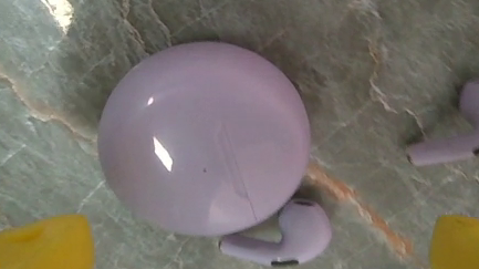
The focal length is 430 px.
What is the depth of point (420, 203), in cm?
13.2
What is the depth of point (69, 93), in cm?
10.8
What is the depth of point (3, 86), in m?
0.106
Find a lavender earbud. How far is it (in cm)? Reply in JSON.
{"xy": [305, 227], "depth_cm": 12.0}
